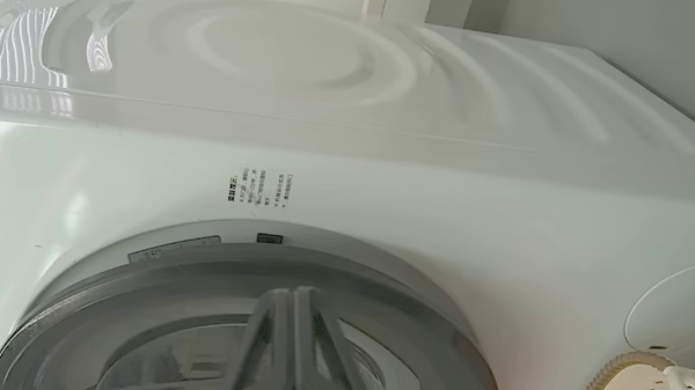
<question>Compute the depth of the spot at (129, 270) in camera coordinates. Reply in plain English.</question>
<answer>The depth of the spot at (129, 270) is 15.7 inches.</answer>
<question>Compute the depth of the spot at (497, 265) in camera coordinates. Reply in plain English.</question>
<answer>The depth of the spot at (497, 265) is 18.2 inches.</answer>
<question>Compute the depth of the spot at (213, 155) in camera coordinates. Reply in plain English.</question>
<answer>The depth of the spot at (213, 155) is 16.4 inches.</answer>
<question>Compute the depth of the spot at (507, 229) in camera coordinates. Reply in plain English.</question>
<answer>The depth of the spot at (507, 229) is 17.8 inches.</answer>
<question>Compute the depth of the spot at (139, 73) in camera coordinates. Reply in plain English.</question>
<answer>The depth of the spot at (139, 73) is 19.6 inches.</answer>
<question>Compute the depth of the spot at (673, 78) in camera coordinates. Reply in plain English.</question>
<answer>The depth of the spot at (673, 78) is 31.4 inches.</answer>
